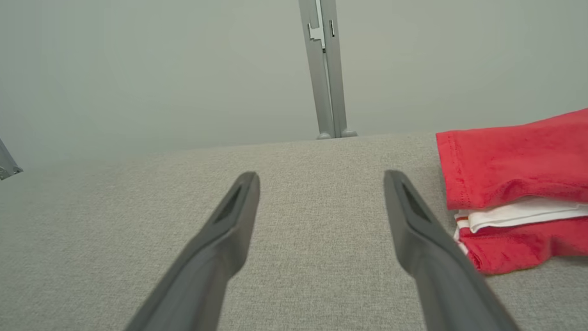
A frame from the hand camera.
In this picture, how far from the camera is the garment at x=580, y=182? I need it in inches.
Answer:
8.1in
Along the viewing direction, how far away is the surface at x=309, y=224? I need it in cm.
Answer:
29.3cm
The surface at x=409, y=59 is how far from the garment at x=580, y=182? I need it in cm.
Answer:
41.5cm
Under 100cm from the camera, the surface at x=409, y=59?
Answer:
yep
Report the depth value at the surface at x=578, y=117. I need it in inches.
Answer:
10.0in
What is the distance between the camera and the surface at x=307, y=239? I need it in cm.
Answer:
27.7cm
